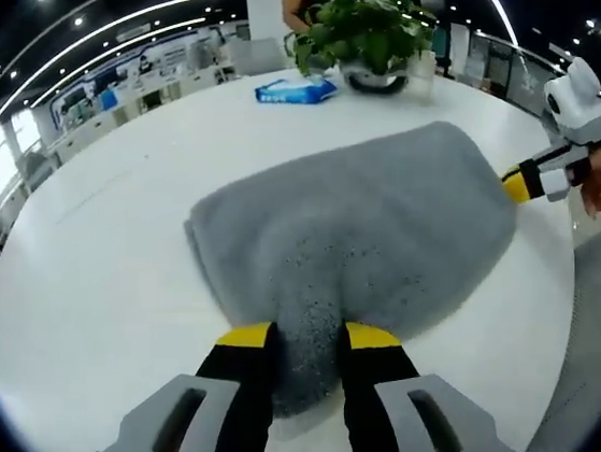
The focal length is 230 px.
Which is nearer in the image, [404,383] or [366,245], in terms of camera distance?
[404,383]

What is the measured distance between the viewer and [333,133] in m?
0.317

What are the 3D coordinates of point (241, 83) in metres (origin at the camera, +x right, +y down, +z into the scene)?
(-0.232, -0.556, 0.744)

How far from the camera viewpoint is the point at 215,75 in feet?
6.694

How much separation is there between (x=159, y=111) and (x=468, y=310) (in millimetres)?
934

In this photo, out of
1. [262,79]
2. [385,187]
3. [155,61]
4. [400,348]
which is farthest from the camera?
[155,61]

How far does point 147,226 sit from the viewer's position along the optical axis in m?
0.202

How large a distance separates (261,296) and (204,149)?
0.281 meters

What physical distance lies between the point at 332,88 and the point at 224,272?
487 millimetres

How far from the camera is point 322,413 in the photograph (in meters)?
0.088

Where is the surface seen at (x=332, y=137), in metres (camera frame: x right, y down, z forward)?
(0.046, -0.128, 0.309)

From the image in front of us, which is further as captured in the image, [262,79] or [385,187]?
[262,79]

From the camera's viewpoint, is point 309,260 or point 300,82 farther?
point 300,82

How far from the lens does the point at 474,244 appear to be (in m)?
0.131

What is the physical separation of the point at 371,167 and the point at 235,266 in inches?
5.08

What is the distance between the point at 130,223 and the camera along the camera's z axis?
210mm

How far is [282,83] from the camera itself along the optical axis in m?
0.479

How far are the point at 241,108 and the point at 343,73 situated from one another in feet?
0.835

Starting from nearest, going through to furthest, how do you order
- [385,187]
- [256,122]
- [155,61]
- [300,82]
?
1. [385,187]
2. [256,122]
3. [300,82]
4. [155,61]

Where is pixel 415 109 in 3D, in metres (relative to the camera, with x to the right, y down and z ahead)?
(0.264, -0.271, 0.429)

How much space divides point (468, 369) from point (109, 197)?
455 millimetres

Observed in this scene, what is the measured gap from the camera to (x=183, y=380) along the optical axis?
57 mm

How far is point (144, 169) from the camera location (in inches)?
11.86
